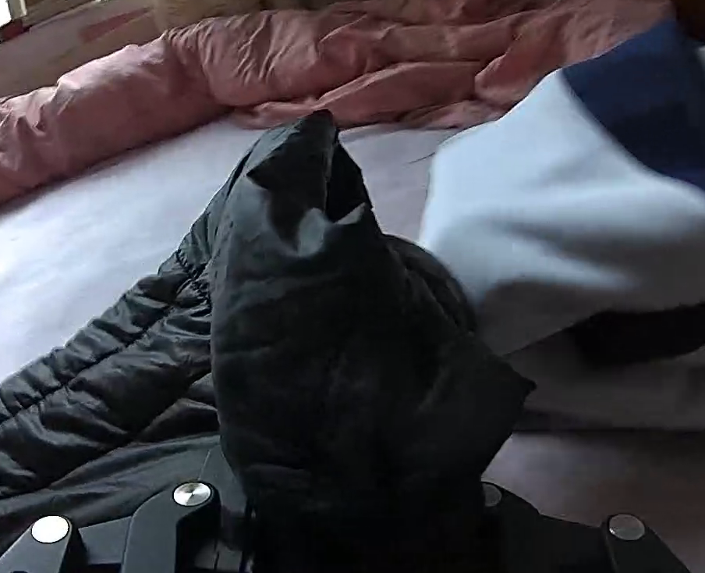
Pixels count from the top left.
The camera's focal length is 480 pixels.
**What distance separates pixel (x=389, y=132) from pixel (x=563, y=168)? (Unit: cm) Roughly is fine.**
The distance is about 49 centimetres.

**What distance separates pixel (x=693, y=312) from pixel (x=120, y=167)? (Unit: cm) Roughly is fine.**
The distance is about 87 centimetres.

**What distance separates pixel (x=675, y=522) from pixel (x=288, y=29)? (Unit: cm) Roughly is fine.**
The distance is about 89 centimetres.

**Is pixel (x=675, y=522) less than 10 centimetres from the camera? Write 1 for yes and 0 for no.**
0

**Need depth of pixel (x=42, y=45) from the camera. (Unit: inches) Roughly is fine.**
Maybe 37 inches.

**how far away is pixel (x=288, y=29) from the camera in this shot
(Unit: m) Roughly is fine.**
The depth is 0.79 metres.

